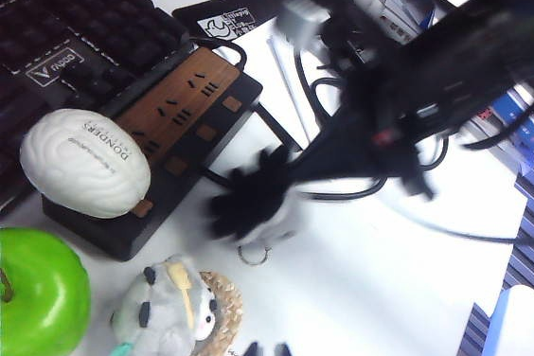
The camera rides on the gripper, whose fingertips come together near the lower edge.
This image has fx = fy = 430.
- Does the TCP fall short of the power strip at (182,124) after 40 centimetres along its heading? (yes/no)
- no
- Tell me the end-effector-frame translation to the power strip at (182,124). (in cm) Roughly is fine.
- 10 centimetres left / 5 centimetres down / 26 centimetres forward
